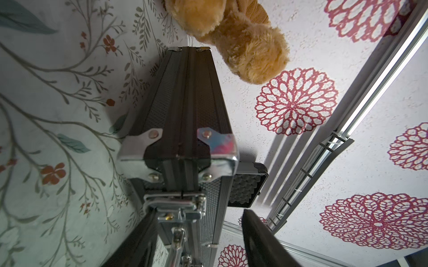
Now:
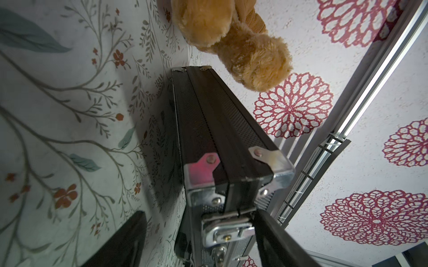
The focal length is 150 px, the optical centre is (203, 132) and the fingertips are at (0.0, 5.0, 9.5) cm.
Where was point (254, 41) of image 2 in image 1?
[251, 31]
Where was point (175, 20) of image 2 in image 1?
[168, 7]
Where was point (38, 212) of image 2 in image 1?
[25, 185]
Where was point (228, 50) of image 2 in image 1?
[225, 40]
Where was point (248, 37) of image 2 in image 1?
[245, 27]
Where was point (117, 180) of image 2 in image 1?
[108, 164]
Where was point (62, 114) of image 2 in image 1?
[49, 95]
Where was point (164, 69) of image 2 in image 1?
[160, 58]
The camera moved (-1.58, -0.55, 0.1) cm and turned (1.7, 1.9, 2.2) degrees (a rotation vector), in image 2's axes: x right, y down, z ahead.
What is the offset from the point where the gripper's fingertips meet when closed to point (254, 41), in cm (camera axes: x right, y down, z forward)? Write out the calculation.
In image 1: (251, 31)
Lens distortion: small
Without the rotation = (251, 31) rotated by (-1.7, -1.9, -2.2) degrees = (241, 37)
Parallax in x = 241 - 254 = -13 px
Pixels from centre = 241 - 203 = 38 px
Depth = (focal length · move right - pixels from centre · move ahead) / parallax = (150 · (-1.58) - 38 · 0.1) / (-13) = (-237 - 3.8) / (-13) = -240.8 / (-13) = 18.5 cm
Right of the camera ≈ 6.4 cm
Down from the camera ≈ -10.6 cm
From the fingertips = (right, down, depth) - fingertips = (6.4, -10.6, 18.5) - (0.0, 5.0, 9.5) = (6.4, -15.6, 9.0) cm
Would the fingertips close on that exact spot? no
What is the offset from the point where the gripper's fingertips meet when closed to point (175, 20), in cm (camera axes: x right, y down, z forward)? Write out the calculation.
In image 1: (168, 7)
Lens distortion: small
Without the rotation = (168, 7) rotated by (-1.7, -1.9, -2.2) degrees = (159, 15)
Parallax in x = 159 - 175 = -16 px
Pixels from centre = 159 - 203 = -44 px
Depth = (focal length · move right - pixels from centre · move ahead) / parallax = (150 · (-1.58) - (-44) · 0.1) / (-16) = (-237 - (-4.4)) / (-16) = -232.6 / (-16) = 14.5 cm
Right of the camera ≈ -2.7 cm
Down from the camera ≈ -10.1 cm
From the fingertips = (right, down, depth) - fingertips = (-2.7, -10.1, 14.5) - (0.0, 5.0, 9.5) = (-2.7, -15.1, 5.0) cm
Would the fingertips close on that exact spot? no
